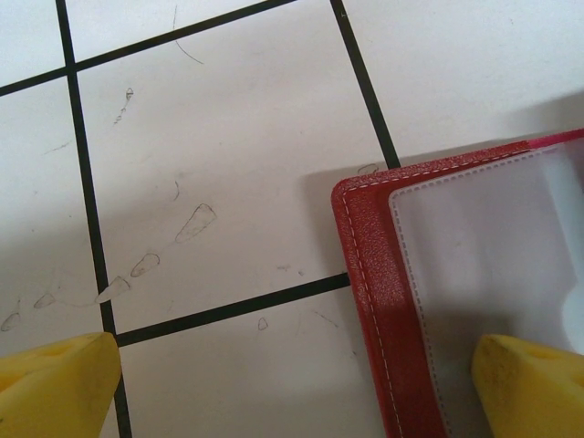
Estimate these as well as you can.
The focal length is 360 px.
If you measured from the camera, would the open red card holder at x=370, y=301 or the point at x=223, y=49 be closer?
The open red card holder at x=370, y=301 is the nearer one.
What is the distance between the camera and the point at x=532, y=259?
Approximately 96 mm.
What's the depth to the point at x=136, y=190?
It's 121 mm away.
